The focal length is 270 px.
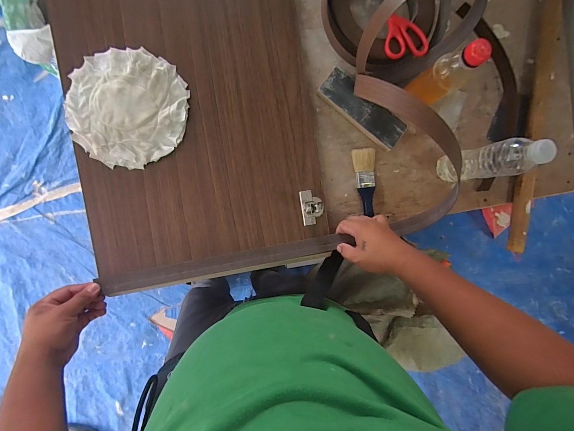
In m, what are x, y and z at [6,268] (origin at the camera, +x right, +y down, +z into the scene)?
(-1.155, 0.218, 1.117)

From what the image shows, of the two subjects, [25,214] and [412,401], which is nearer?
[412,401]

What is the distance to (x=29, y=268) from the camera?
1139 mm

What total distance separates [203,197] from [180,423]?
32.2 centimetres

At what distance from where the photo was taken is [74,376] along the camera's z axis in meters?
1.16

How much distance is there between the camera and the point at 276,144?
48.1 cm

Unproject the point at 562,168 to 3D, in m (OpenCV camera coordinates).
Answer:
(0.601, -0.102, 0.592)

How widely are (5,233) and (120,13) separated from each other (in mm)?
1191

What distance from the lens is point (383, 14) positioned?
0.36 metres

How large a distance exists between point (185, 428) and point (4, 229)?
1417mm

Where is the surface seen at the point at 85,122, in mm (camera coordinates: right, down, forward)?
(-321, -149, 433)

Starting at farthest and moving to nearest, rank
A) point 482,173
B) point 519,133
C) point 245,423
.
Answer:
1. point 519,133
2. point 482,173
3. point 245,423

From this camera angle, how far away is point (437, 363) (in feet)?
2.50

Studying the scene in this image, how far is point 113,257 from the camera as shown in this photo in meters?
0.45

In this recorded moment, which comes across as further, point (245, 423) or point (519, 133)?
point (519, 133)

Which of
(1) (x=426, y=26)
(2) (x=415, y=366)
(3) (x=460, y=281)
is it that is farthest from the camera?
(2) (x=415, y=366)

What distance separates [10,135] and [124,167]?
1.12 m

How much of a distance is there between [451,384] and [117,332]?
65.87 inches

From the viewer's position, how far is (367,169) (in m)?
0.51

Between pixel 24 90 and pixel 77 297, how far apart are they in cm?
121.0

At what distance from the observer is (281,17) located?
1.559ft

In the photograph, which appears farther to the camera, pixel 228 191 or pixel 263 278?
pixel 263 278

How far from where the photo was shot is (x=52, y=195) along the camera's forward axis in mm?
1155
